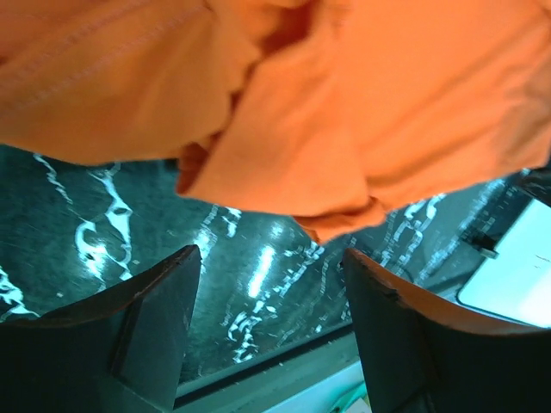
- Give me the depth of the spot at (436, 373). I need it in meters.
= 0.065
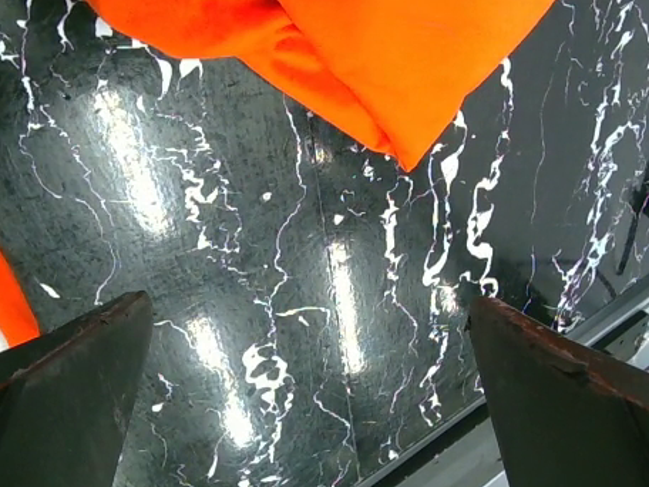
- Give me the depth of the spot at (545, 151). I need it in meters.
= 0.376
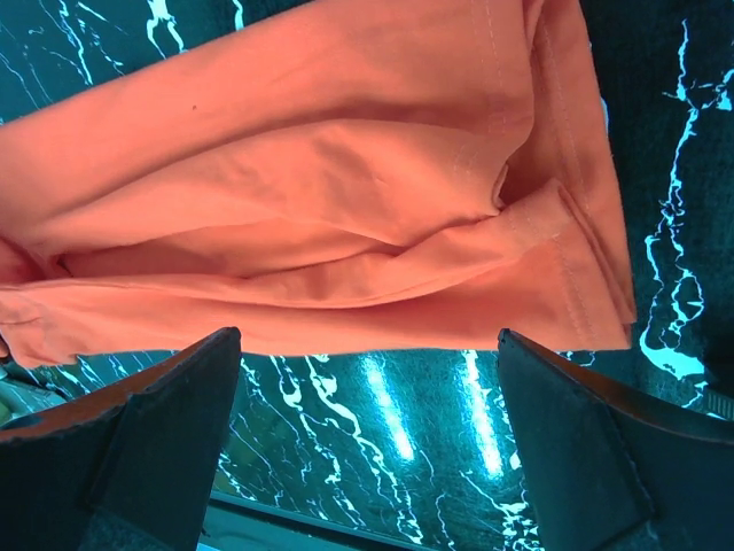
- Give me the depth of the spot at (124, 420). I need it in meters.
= 0.079
